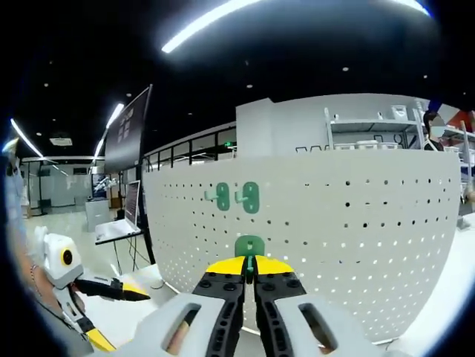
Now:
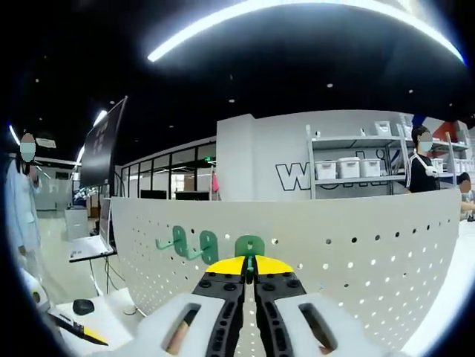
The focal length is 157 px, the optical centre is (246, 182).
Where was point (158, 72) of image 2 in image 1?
[173, 62]
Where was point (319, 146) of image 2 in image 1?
[338, 129]
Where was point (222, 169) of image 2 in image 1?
[243, 152]
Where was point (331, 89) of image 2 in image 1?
[347, 73]
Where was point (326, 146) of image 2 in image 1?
[344, 129]
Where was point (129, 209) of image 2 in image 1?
[167, 180]
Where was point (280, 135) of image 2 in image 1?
[299, 119]
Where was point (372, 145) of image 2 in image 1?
[390, 129]
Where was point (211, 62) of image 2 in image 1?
[226, 49]
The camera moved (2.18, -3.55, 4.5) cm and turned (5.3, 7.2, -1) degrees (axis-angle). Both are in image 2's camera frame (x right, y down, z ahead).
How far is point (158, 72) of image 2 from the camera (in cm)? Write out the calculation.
Same point in image 1: (173, 62)
Lens distortion: too large to triangulate
Depth by eye ≈ 159.0 cm
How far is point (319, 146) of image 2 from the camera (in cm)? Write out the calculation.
Same point in image 1: (338, 129)
Lens distortion: too large to triangulate
Depth by eye ≈ 204.6 cm
